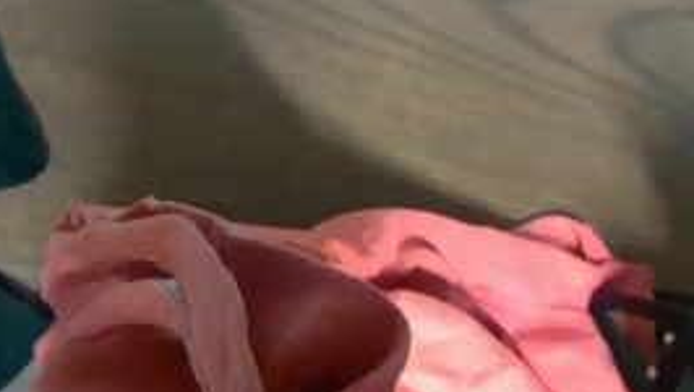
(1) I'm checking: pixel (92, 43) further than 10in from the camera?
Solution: yes
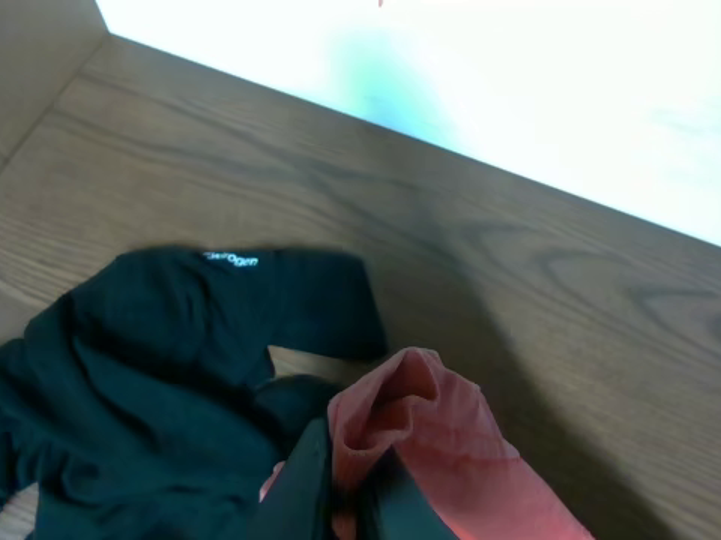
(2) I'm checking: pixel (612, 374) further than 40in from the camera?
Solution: no
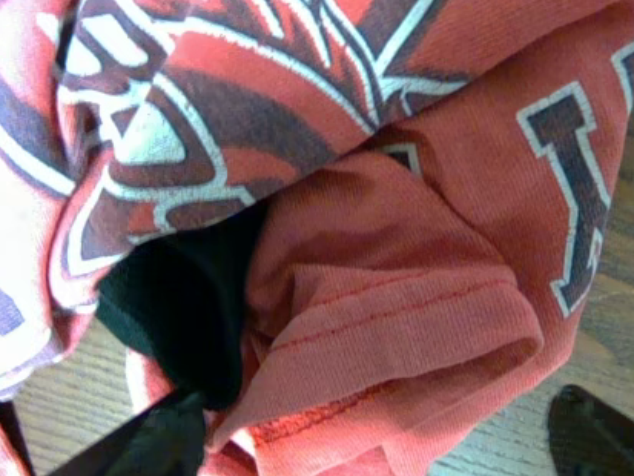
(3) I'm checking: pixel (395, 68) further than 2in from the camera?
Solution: yes
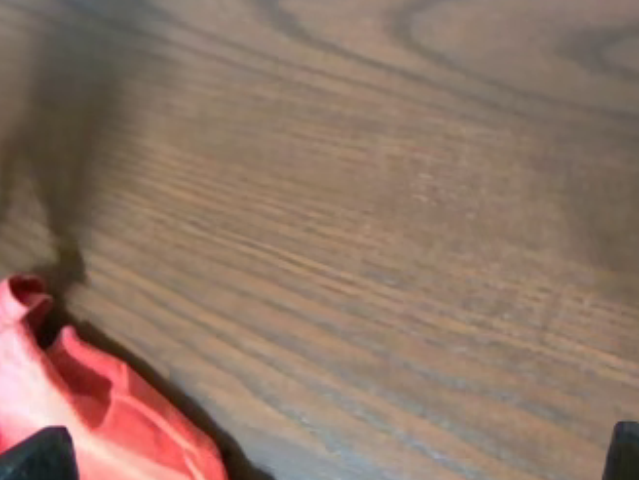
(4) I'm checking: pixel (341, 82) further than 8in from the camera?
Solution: yes
